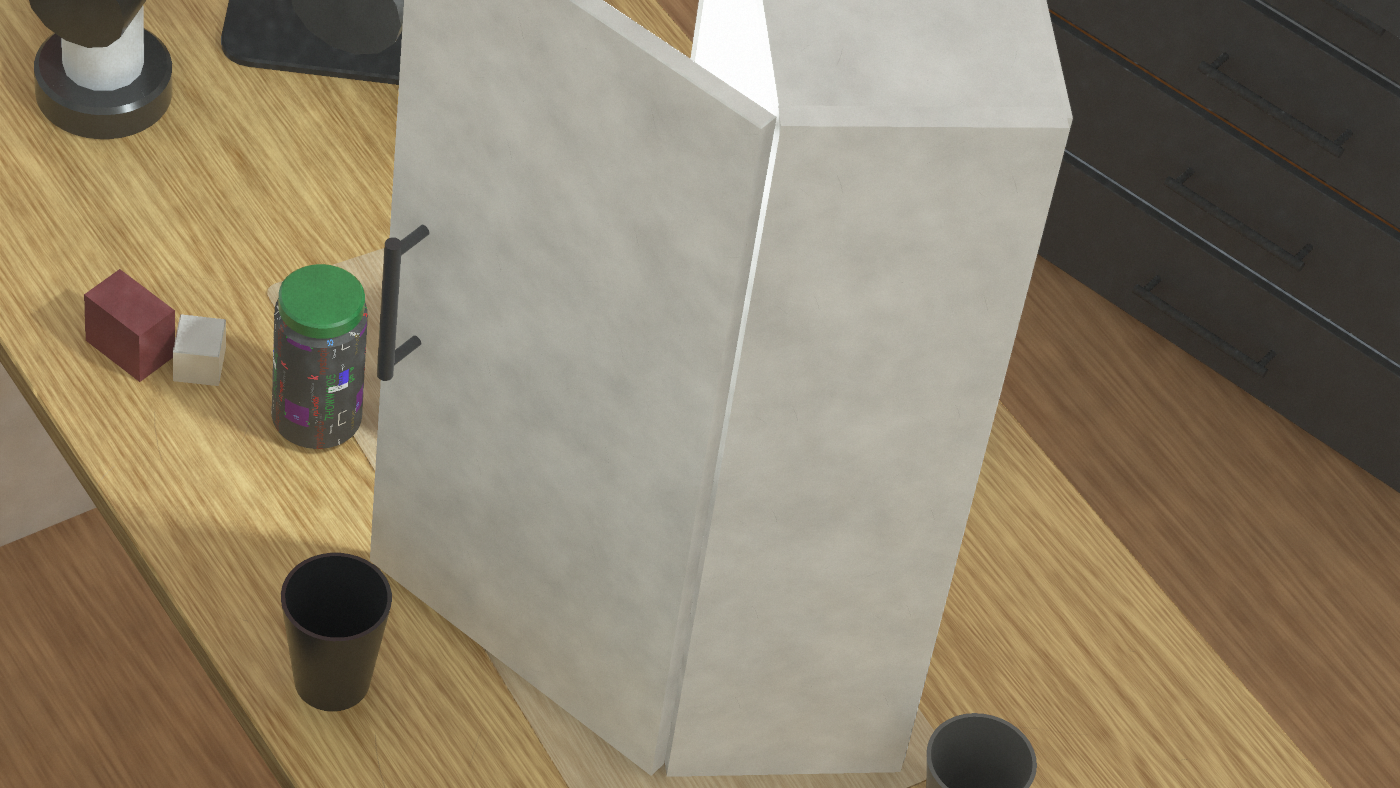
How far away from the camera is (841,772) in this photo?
2.528 m

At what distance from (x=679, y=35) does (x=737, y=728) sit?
0.736 m

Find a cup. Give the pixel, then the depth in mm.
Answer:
(334, 627), 2532 mm

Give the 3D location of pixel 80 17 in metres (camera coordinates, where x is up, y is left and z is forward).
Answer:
(0.285, 0.469, 2.755)

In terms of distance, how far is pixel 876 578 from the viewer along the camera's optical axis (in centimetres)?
235.8

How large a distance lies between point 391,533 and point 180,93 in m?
0.510

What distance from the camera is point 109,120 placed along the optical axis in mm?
2826

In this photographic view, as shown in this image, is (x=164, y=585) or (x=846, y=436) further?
(x=164, y=585)

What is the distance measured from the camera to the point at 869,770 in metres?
2.529

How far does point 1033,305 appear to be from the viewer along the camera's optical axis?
12.845 ft

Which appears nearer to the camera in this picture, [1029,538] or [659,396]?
[659,396]

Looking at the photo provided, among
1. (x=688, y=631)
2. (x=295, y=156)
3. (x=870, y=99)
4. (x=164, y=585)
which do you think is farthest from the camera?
(x=295, y=156)

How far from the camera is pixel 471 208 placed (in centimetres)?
226.0

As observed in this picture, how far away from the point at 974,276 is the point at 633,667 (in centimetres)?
44.5

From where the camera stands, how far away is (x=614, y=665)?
8.057 ft

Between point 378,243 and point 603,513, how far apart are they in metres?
0.523

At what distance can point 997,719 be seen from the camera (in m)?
2.482

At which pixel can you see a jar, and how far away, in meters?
[319,356], 2.579 meters

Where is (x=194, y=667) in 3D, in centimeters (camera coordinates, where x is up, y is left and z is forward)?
(-26.3, 48.6, 349.2)
